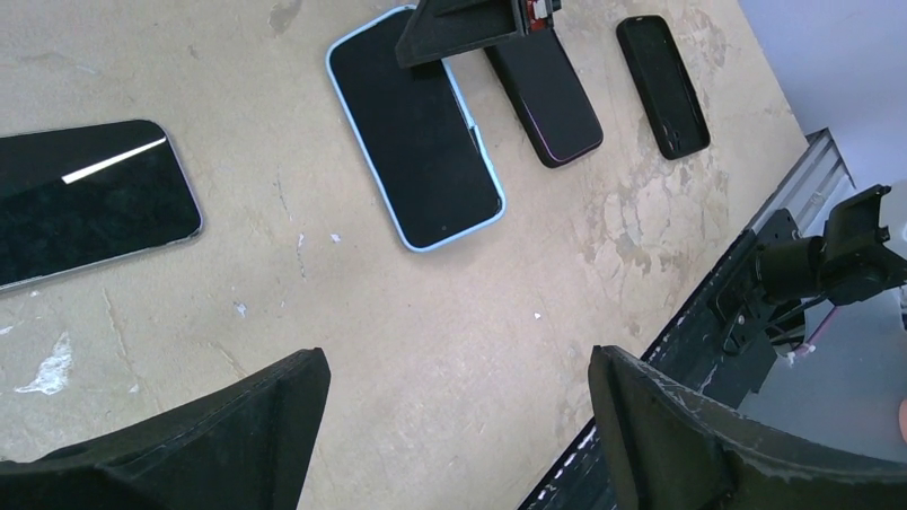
L/R offset to the black phone at pixel <529, 61> (cm): right: 4
gap fingertips the light blue phone case at pixel <463, 107> (cm): 25
